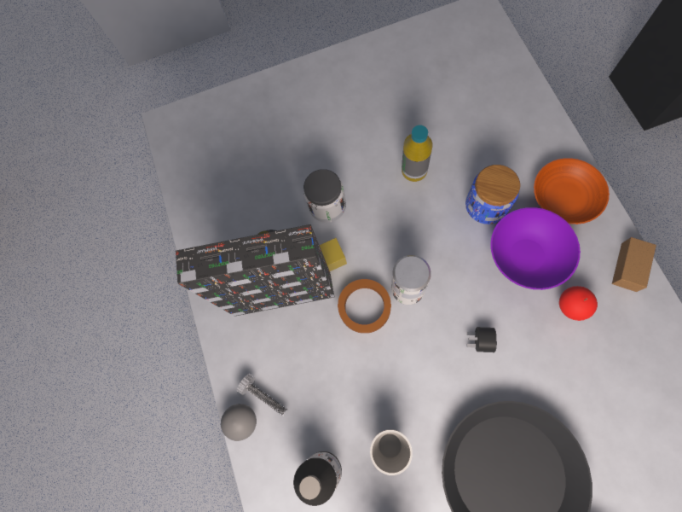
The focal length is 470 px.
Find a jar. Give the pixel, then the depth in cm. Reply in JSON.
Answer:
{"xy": [325, 195], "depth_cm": 88.5}

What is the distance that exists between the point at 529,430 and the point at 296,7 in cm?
195.2

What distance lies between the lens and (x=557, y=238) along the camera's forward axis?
0.904 meters

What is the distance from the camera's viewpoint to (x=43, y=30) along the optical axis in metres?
2.150

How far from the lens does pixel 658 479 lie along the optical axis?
788 millimetres

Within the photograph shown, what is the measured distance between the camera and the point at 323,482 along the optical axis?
69.9cm

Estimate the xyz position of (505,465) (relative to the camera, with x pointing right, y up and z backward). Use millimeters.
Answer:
(285, -363, -810)

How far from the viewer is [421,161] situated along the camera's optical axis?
0.904 metres

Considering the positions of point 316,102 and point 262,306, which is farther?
point 316,102

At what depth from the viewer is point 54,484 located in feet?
5.107

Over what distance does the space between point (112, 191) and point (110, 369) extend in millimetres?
702

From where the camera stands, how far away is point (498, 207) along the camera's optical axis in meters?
0.864

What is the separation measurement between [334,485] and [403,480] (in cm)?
16.2

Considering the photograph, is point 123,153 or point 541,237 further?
point 123,153

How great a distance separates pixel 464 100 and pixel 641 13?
144.9 centimetres

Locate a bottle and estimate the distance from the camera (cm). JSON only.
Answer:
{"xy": [317, 478], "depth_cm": 68.9}

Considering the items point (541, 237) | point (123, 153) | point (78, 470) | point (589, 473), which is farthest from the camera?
point (123, 153)

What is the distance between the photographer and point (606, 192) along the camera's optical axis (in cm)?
91.3

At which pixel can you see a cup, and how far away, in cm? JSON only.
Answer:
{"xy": [390, 452], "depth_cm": 83.1}

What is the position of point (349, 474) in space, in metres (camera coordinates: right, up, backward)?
(0.014, -0.389, -0.829)
